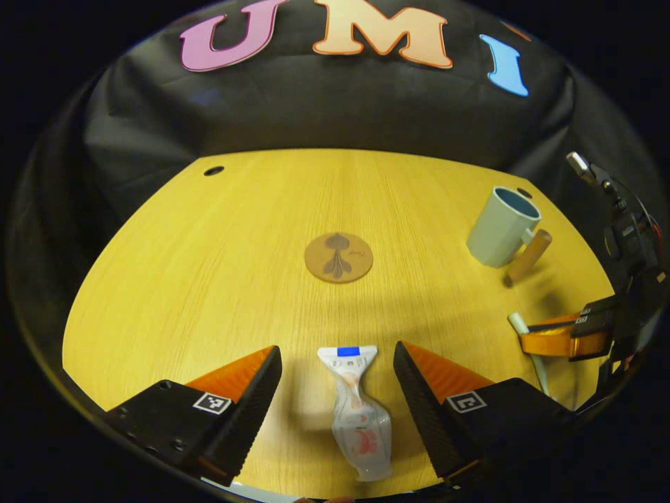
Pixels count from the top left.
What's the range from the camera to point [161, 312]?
198mm.
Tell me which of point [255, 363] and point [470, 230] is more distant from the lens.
Point [470, 230].
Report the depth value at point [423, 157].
545mm.
